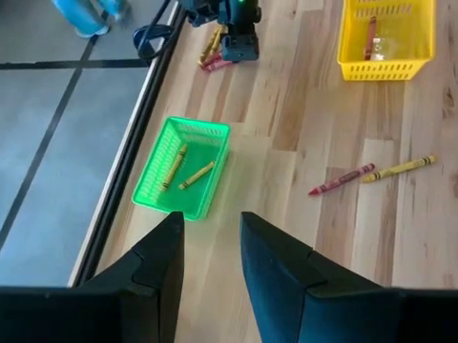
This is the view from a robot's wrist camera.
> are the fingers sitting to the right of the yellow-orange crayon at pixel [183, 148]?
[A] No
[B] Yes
B
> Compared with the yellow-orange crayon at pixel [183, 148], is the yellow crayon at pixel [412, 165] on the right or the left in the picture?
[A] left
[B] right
B
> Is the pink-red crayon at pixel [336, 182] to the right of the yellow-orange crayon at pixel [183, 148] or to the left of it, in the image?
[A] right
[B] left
A
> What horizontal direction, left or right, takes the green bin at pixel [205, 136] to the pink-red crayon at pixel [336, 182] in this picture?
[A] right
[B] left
A
